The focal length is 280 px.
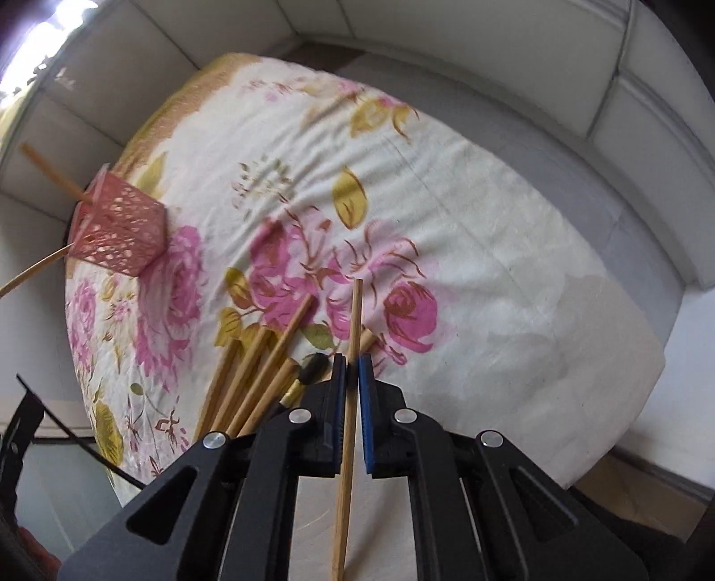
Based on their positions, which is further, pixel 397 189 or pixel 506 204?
pixel 397 189

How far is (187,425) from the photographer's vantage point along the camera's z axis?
0.601 ft

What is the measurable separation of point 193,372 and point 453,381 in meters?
0.192

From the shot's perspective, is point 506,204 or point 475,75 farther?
point 475,75

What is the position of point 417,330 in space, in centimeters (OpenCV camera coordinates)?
(3.5, 1.9, 14.8)

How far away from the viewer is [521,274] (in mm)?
134

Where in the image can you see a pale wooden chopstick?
(354, 340)

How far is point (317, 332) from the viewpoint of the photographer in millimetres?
166

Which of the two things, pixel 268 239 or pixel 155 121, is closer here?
pixel 268 239

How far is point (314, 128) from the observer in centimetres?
20.8

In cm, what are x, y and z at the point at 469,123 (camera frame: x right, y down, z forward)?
(27.0, -40.0, 50.7)

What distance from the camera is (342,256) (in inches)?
6.76

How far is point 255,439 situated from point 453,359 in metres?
0.109

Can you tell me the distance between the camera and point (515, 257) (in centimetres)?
13.7

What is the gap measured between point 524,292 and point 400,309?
0.072 metres

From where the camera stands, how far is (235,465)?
0.062m

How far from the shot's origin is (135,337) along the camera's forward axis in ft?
0.752

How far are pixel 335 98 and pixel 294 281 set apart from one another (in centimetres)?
18.0
